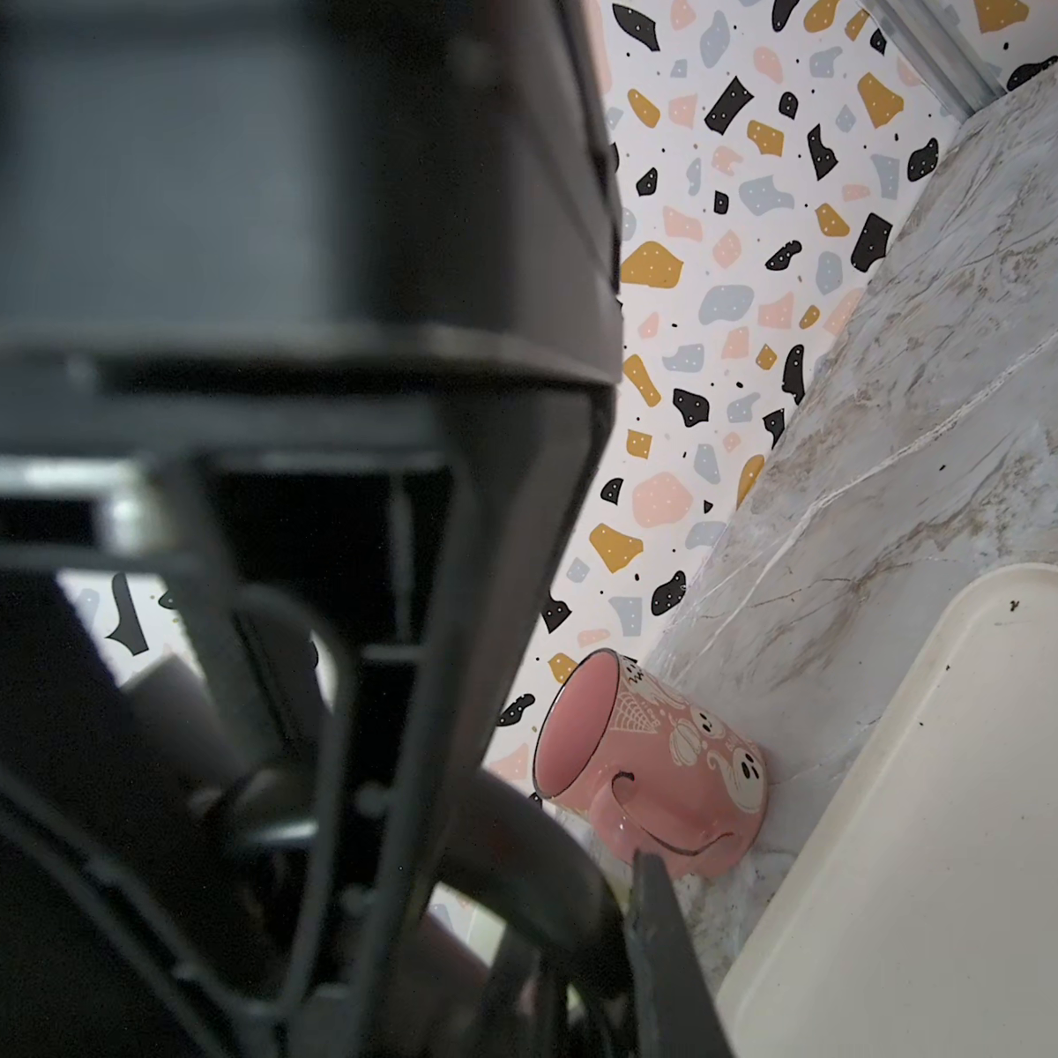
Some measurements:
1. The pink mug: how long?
13.9 cm end to end.
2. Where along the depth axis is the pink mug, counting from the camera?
Estimated at 31.1 cm.
